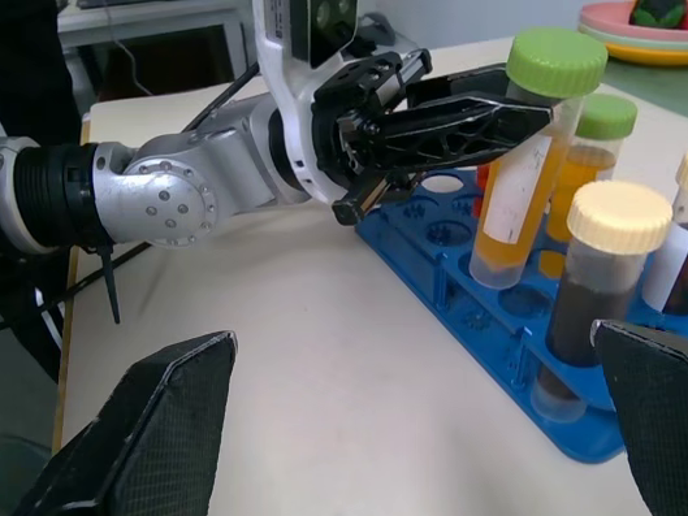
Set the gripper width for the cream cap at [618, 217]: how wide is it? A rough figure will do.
I'd say 3 cm.
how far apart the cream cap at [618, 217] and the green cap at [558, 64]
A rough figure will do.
Approximately 7 cm.
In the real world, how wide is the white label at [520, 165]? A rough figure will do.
2 cm, roughly.
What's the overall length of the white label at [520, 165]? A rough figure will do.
5 cm.
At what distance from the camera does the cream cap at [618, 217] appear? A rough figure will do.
Roughly 18 cm.
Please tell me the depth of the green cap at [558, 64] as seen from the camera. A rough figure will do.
20 cm or so.
